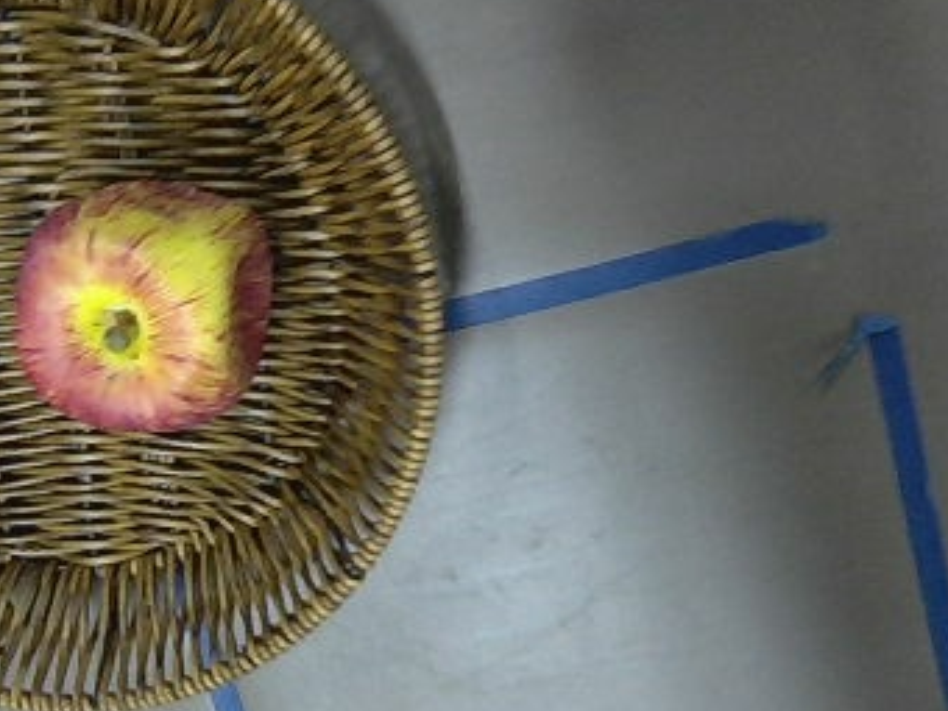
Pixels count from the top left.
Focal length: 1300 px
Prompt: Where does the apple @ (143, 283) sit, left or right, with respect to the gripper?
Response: left

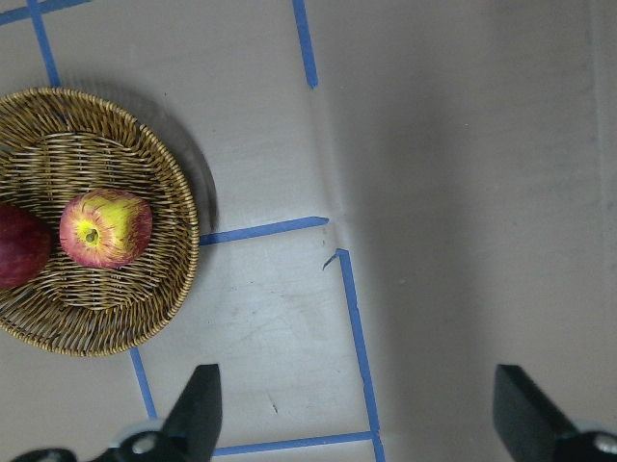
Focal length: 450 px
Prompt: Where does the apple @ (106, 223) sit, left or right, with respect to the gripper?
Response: left

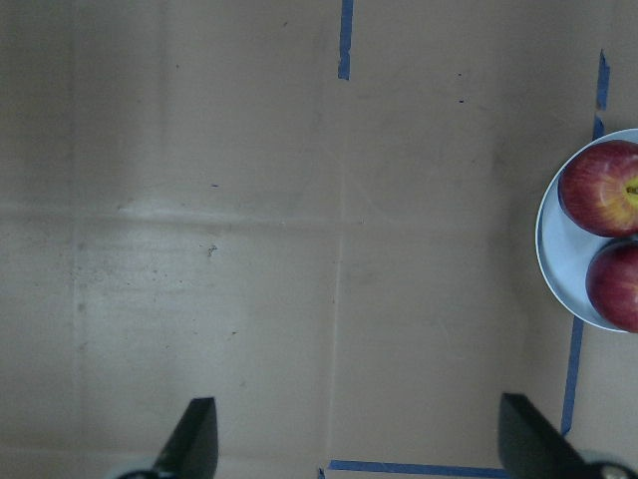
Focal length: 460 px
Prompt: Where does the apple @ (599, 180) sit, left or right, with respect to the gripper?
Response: right

